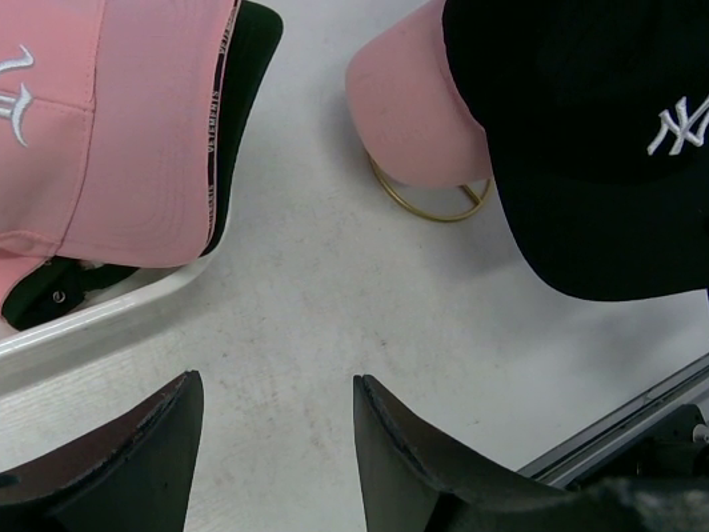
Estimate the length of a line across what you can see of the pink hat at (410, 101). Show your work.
True size ≈ 11.8 cm
Edge pixels: (390, 30), (436, 187)
Apparent size = √((436 − 390)² + (187 − 30)²) = 164 px
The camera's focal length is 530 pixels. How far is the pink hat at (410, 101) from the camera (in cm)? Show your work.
Depth = focal length × true size ÷ apparent size = 530 × 11.8 ÷ 164 = 38.1 cm
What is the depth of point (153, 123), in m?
0.24
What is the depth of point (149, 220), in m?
0.27
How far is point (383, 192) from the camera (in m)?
0.47
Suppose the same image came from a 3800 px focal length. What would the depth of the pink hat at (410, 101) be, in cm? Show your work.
Depth = focal length × true size ÷ apparent size = 3800 × 11.8 ÷ 164 = 273.4 cm
